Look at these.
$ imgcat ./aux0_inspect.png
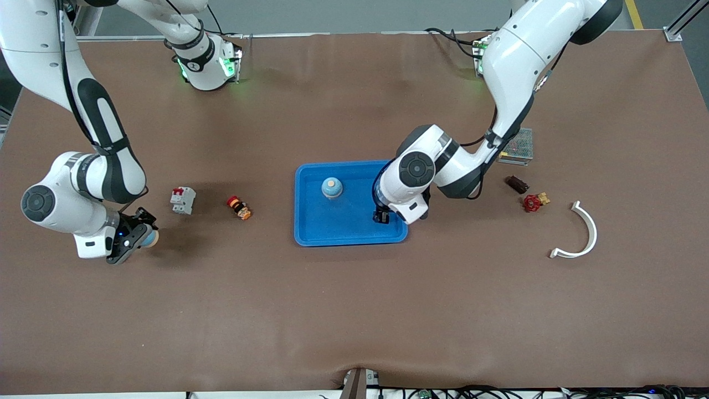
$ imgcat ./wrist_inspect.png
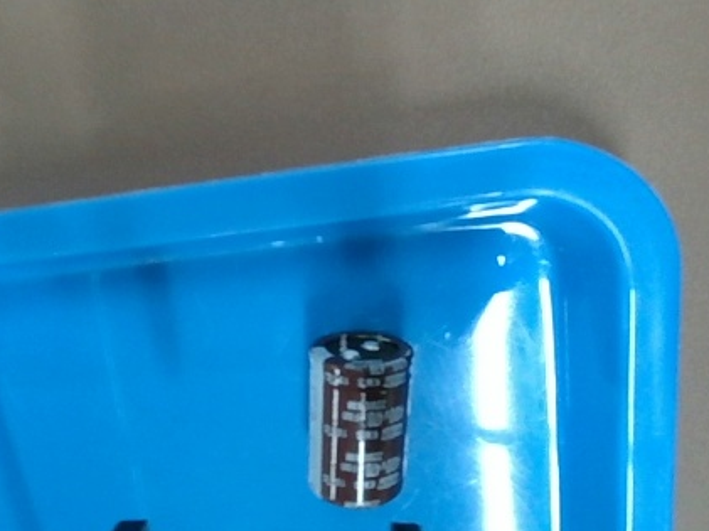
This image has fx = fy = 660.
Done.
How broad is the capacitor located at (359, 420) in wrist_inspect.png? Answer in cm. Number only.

2.8

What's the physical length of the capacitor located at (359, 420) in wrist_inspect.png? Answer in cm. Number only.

5.1

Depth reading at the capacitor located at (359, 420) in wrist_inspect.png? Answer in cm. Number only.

18.2

